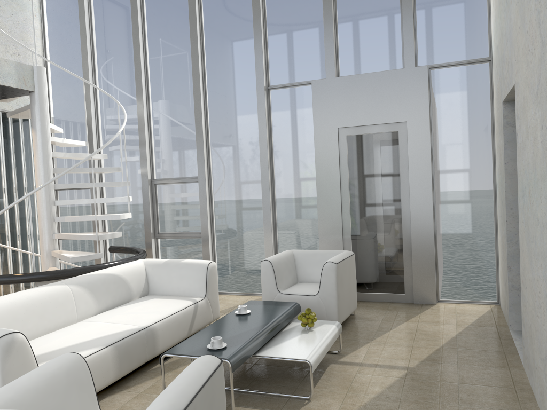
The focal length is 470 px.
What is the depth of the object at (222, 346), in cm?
315.1
